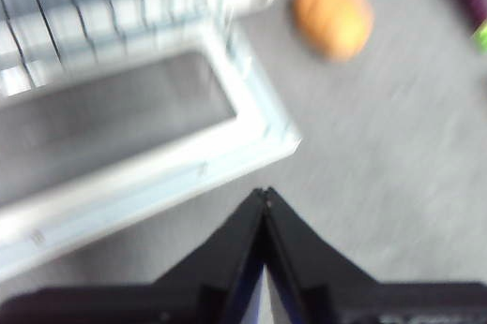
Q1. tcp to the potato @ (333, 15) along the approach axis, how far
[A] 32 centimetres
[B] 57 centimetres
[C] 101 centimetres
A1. [A] 32 centimetres

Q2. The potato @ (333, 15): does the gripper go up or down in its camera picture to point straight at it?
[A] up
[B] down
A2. [A] up

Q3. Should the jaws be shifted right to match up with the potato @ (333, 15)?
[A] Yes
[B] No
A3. [A] Yes

